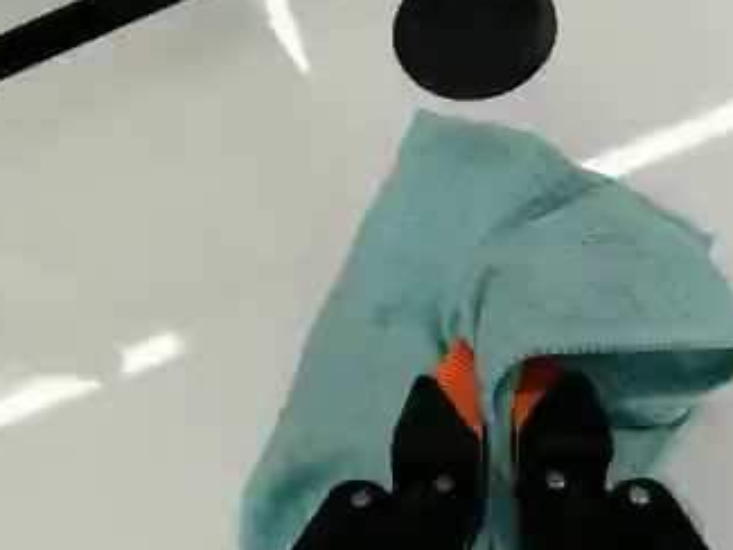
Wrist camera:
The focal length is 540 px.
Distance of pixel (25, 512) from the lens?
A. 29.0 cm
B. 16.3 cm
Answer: A. 29.0 cm
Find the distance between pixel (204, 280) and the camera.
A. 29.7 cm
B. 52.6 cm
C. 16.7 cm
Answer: A. 29.7 cm
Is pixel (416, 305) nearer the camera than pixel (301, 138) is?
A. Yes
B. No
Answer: A. Yes
